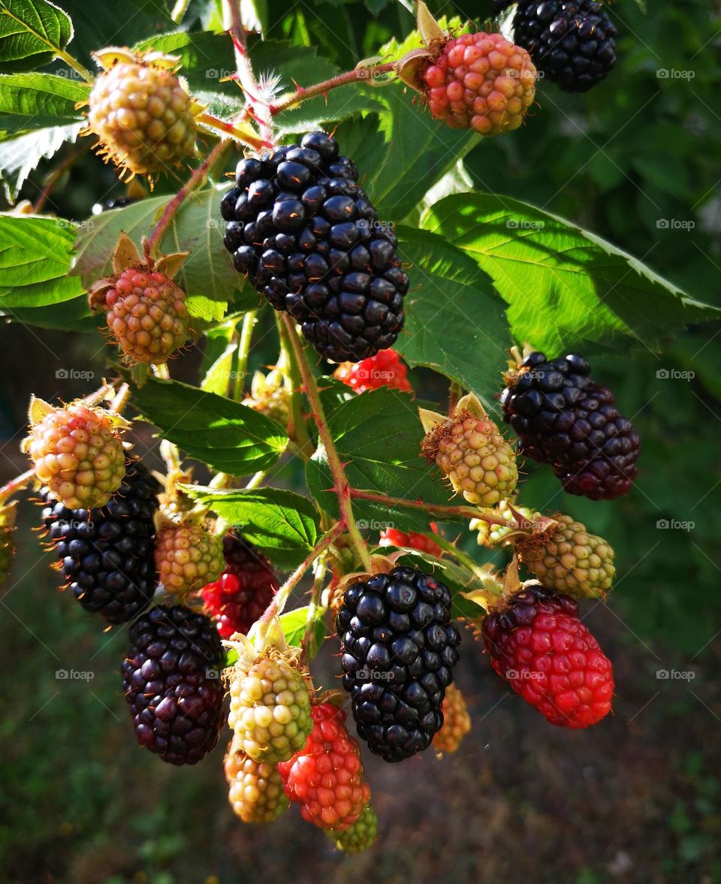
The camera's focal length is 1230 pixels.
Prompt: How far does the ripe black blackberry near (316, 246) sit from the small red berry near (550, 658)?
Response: roughly 6.3 centimeters

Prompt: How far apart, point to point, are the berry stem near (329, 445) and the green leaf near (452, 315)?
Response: roughly 2.7 centimeters

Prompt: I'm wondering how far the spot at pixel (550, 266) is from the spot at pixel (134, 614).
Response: roughly 8.1 centimeters

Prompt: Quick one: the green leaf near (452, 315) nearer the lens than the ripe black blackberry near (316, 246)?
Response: no

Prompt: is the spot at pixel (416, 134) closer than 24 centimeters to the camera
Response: yes

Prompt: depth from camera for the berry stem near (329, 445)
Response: roughly 16.8 centimeters

